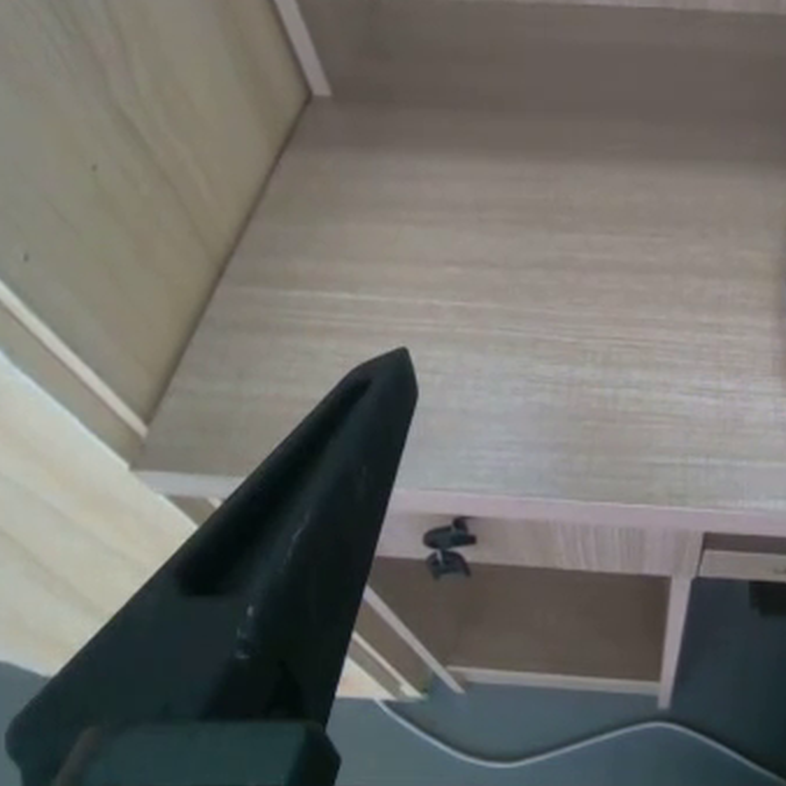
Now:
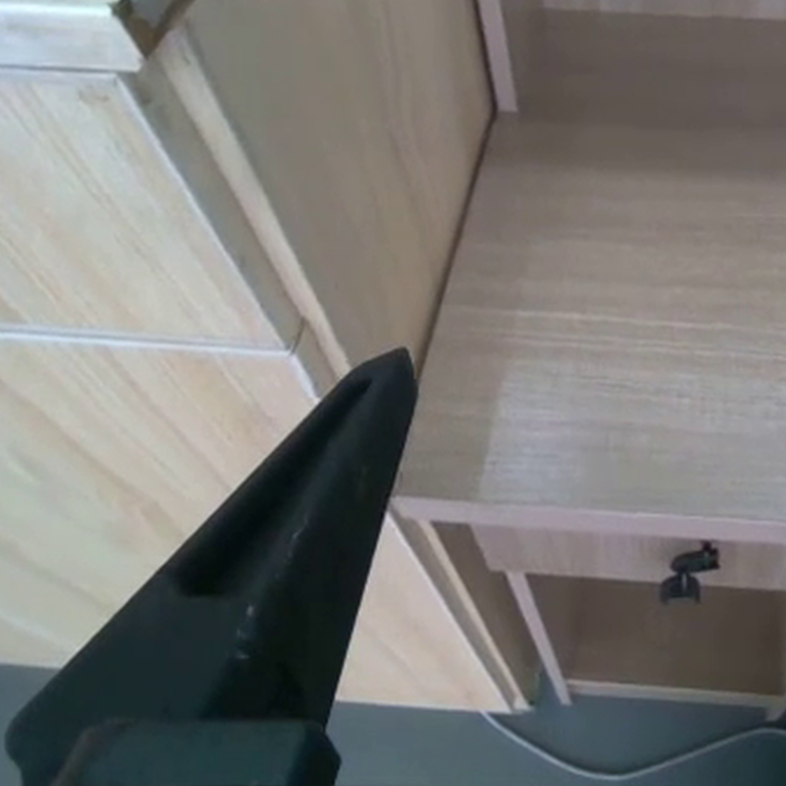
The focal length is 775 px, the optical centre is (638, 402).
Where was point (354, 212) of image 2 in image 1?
[53, 189]
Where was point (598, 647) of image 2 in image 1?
[481, 634]
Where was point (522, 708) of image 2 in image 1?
[412, 695]
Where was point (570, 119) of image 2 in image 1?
[383, 105]
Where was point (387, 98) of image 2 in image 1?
[107, 78]
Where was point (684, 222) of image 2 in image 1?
[475, 204]
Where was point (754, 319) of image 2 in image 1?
[523, 298]
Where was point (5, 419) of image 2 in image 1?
out of view
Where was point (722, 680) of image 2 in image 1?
[604, 666]
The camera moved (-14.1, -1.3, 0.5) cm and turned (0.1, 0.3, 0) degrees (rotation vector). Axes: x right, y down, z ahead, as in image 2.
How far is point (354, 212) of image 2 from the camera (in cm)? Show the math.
In image 1: (53, 189)
Lens distortion: small
Corrected for the turn = (53, 189) rotated by (-0.1, -0.3, 0) degrees = (47, 190)
Parallax in x = 47 − 354 = -307 px
Pixels from centre = 47 − 638 = -591 px
Depth = (focal length × move right − pixels from centre × move ahead) ÷ parallax = (775 × (-14.1) − (-591) × 0.5) ÷ (-307) = (-10927.5 − (-295.5)) ÷ (-307) = -10632 ÷ (-307) = 34.6 cm
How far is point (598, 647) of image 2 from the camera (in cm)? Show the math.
In image 1: (481, 634)
Lens distortion: small
Corrected for the turn = (481, 634) rotated by (-0.1, -0.3, 0) degrees = (477, 636)
Parallax in x = 477 − 598 = -121 px
Pixels from centre = 477 − 638 = -161 px
Depth = (focal length × move right − pixels from centre × move ahead) ÷ parallax = (775 × (-14.1) − (-161) × 0.5) ÷ (-121) = (-10927.5 − (-80.5)) ÷ (-121) = -10847 ÷ (-121) = 89.6 cm
